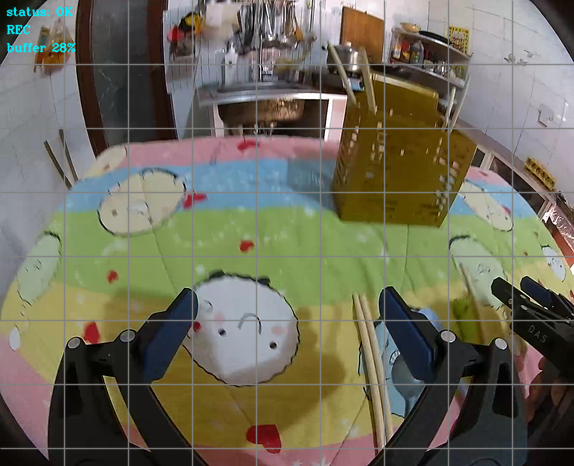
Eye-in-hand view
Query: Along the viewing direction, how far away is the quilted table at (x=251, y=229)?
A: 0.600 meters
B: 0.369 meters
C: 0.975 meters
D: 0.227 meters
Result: D: 0.227 meters
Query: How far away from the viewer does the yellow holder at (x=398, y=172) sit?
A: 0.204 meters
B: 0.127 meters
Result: A: 0.204 meters
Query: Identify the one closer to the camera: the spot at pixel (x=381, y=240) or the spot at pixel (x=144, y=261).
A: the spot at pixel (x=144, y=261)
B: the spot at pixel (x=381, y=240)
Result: A: the spot at pixel (x=144, y=261)
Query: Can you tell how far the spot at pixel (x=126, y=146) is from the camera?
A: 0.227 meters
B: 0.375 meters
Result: B: 0.375 meters
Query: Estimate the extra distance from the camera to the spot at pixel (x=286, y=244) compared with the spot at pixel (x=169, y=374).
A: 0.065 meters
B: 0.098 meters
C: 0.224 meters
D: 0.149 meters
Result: B: 0.098 meters
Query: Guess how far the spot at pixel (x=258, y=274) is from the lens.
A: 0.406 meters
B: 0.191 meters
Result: B: 0.191 meters
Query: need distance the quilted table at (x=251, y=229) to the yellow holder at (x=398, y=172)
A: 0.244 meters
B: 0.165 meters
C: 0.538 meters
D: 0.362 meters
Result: B: 0.165 meters
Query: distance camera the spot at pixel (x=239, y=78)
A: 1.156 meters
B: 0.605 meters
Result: A: 1.156 meters
